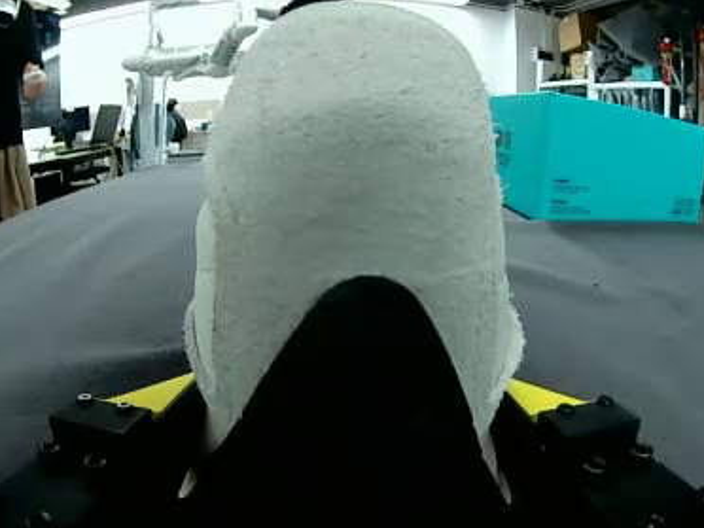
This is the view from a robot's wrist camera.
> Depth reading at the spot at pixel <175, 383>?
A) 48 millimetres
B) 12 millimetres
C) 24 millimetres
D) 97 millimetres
D
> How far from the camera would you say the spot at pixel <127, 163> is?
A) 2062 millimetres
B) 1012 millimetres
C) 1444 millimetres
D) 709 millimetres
A
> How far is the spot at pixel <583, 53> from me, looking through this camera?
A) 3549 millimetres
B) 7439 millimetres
A
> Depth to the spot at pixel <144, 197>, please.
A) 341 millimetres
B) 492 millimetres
B
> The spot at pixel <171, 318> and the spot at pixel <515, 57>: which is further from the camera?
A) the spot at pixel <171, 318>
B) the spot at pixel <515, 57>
B
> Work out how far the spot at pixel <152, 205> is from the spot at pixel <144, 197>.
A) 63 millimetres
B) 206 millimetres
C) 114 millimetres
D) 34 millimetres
A
